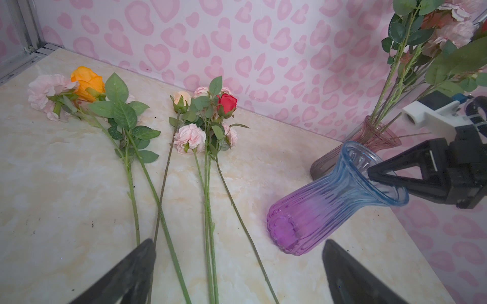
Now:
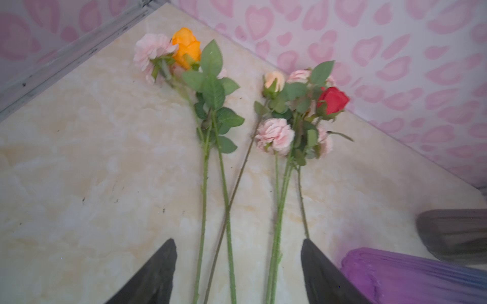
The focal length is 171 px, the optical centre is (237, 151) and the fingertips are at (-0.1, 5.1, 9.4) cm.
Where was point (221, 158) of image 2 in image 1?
[144, 167]
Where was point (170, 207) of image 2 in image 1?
[99, 220]
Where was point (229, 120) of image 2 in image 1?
[145, 135]
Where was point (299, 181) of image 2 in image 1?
[218, 167]
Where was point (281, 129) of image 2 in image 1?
[192, 131]
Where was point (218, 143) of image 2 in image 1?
[138, 155]
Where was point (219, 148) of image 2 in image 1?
[140, 158]
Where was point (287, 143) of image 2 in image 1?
[200, 140]
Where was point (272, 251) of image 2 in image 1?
[205, 224]
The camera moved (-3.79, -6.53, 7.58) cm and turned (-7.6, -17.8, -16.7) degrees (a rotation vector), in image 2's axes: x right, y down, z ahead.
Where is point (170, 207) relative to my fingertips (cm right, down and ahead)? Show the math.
Match in image 1: (99, 220)
Lens distortion: small
With the camera's turn undone = (99, 220) rotated by (7.6, 17.8, 16.7) degrees = (165, 159)
Shift in y = 159 - 207 = -48 px
Pixels from centre = 159 - 151 = 8 px
Depth = (focal length · move down - pixels from centre · move ahead) / shift = (171 · (-6.53) - 8 · 7.58) / (-48) = (-1116.63 - 60.64) / (-48) = -1177.27 / (-48) = 24.5 cm
Right of the camera ≈ -9.6 cm
Down from the camera ≈ 7.5 cm
From the fingertips = (right, down, depth) - fingertips = (-9.6, 7.5, 24.5) - (-0.1, 5.1, 9.4) = (-9.5, 2.4, 15.1) cm
Between the fingers? no
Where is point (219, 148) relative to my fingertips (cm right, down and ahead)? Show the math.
Match in image 1: (140, 158)
Lens distortion: small
With the camera's turn undone = (140, 158) rotated by (7.6, 17.8, 16.7) degrees = (205, 118)
Shift in y = 118 - 148 = -30 px
Pixels from centre = 118 - 151 = -33 px
Depth = (focal length · move down - pixels from centre · move ahead) / shift = (171 · (-6.53) - (-33) · 7.58) / (-30) = (-1116.63 - (-250.14)) / (-30) = -866.49 / (-30) = 28.9 cm
Right of the camera = (x - centre x) · depth / focal length = (219 - 237) · 28.9 / 171 = -3.0 cm
Down from the camera = (y - centre y) · depth / focal length = (148 - 151) · 28.9 / 171 = -0.5 cm
From the fingertips = (right, down, depth) - fingertips = (-3.0, -0.5, 28.9) - (-0.1, 5.1, 9.4) = (-2.9, -5.6, 19.5) cm
Between the fingers? no
